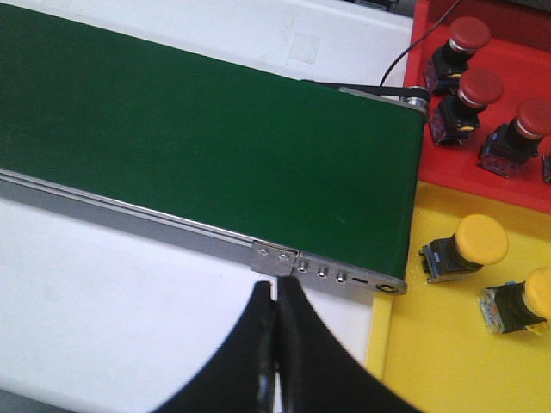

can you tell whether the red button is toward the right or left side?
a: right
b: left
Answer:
a
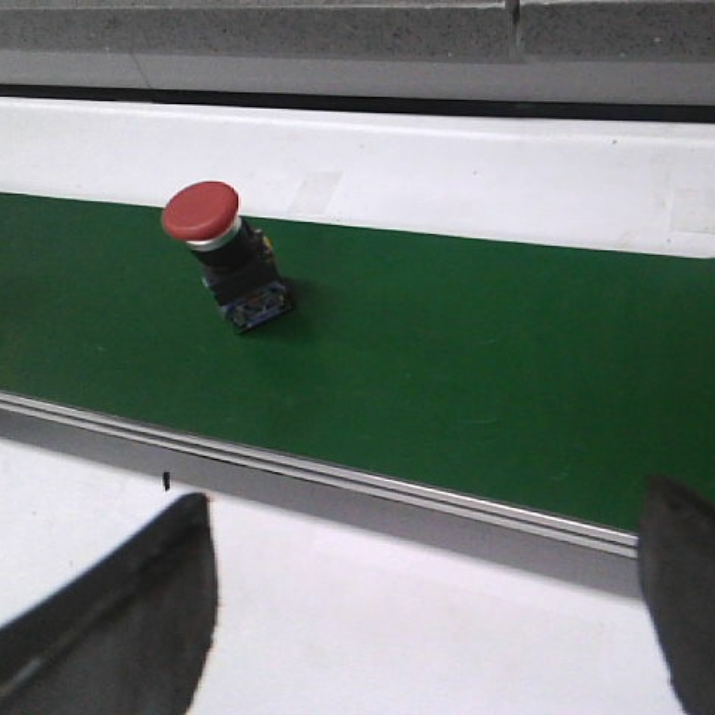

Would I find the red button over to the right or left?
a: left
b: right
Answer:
a
